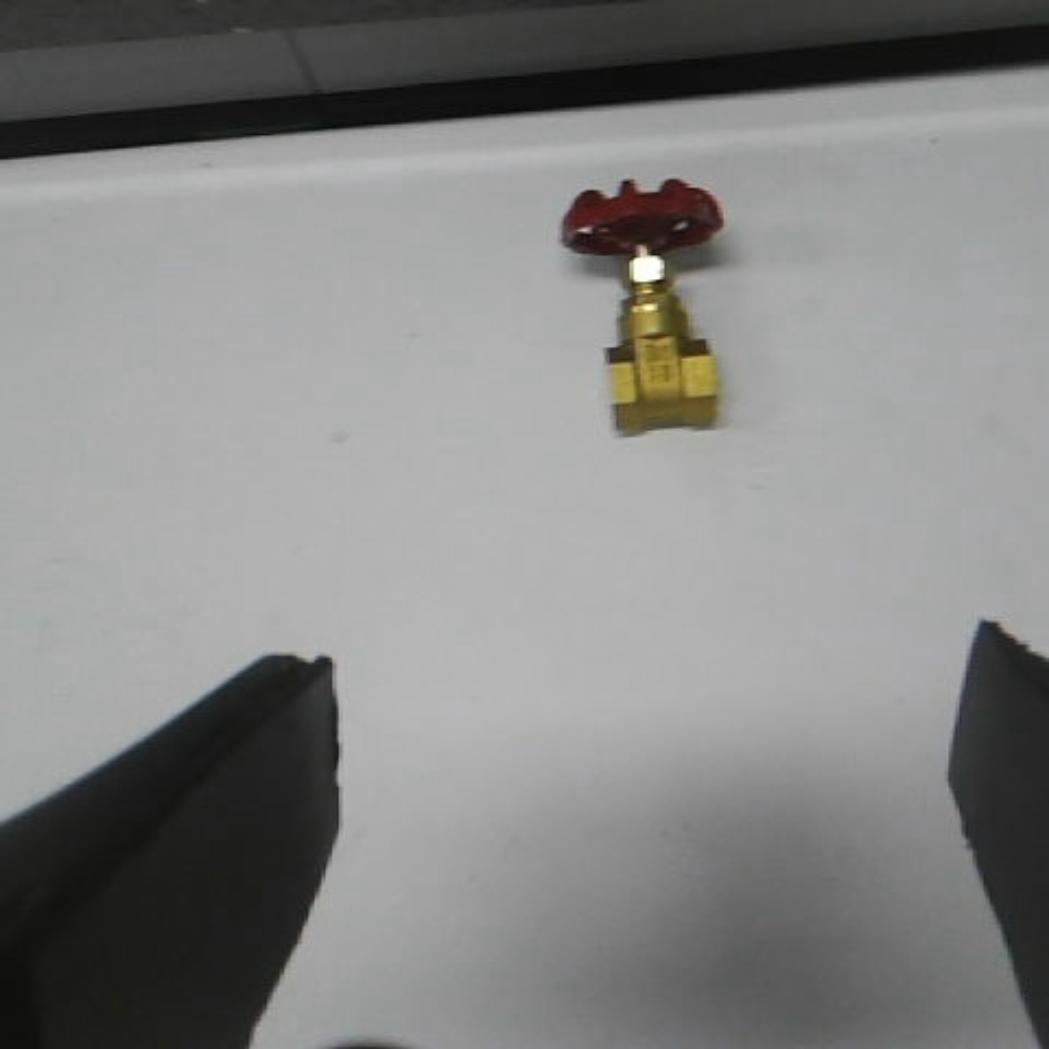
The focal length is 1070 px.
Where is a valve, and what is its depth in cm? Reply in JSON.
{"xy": [663, 381], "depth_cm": 33.3}
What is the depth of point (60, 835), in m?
0.08
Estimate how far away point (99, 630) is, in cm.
33.4
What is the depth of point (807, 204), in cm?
37.8
